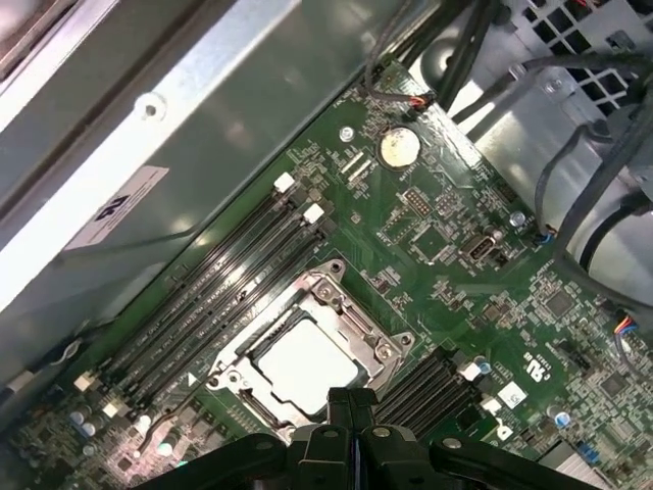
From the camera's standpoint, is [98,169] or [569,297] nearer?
[98,169]

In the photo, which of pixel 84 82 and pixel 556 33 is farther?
pixel 556 33

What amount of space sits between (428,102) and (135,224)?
14.2 centimetres

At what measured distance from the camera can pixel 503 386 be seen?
229mm

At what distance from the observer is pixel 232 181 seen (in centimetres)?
18.8

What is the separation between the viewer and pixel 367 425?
0.119 meters

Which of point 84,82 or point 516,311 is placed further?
point 516,311

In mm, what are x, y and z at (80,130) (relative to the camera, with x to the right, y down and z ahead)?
(-39, -19, 64)

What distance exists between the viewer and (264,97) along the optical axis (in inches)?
4.95

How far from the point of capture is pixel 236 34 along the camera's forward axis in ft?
0.206

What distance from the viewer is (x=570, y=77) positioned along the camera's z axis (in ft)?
0.699

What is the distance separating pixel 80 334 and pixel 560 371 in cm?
26.4

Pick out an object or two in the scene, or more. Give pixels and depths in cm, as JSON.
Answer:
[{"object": "motherboard", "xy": [449, 256], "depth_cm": 21.9}, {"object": "cpu", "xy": [305, 364], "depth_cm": 21.8}]

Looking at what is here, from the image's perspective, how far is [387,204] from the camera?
21.6cm

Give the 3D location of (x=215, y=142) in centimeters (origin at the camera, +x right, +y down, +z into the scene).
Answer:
(-3.4, -3.3, 12.4)

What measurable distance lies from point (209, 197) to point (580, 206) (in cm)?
15.5

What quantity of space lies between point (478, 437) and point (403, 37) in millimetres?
227

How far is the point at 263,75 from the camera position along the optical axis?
0.108 m
